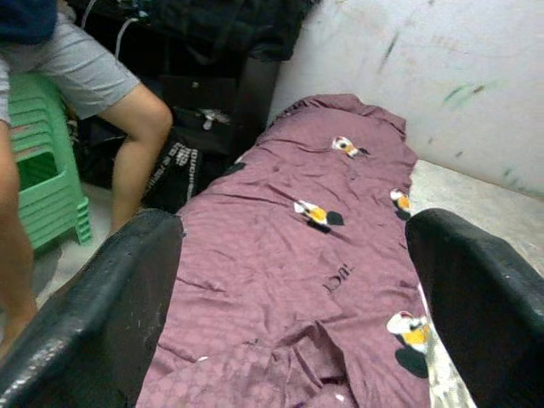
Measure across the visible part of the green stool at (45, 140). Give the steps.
Actual span ~ 43.4 cm
Opposite edges: (38, 75), (57, 235)
Span in pixels = sqrt((57 - 38)**2 + (235 - 75)**2) = 161 px
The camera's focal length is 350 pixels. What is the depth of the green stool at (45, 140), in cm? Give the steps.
Depth = focal length * actual span / span in pixels = 350 * 43.4 / 161 = 94.3 cm
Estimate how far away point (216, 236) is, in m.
0.682
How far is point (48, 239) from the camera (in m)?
0.968
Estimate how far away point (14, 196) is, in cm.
62.3
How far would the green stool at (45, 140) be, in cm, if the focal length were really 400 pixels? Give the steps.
Depth = focal length * actual span / span in pixels = 400 * 43.4 / 161 = 107.8 cm
